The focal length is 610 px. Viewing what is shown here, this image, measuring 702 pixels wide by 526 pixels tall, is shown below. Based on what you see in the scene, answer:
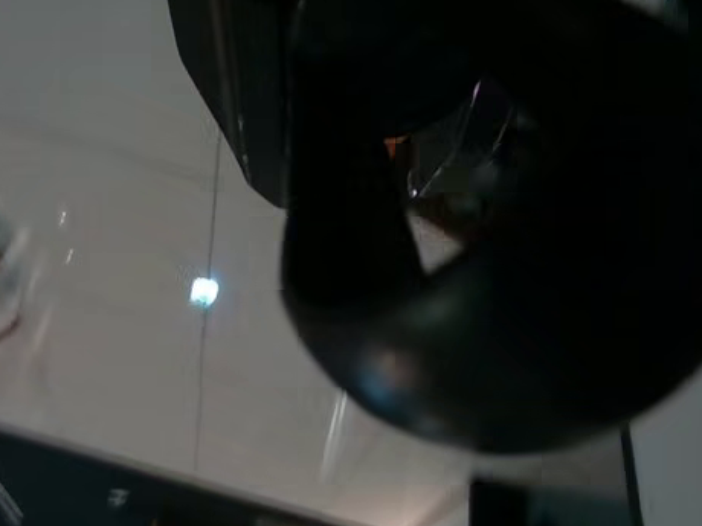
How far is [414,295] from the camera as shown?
72 mm

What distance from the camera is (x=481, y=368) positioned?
0.206ft

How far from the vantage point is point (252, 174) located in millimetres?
87

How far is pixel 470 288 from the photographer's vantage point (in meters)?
0.07

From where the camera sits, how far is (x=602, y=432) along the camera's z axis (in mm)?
66

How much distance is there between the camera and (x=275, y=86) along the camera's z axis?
0.08 m

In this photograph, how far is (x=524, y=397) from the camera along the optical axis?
0.06 meters
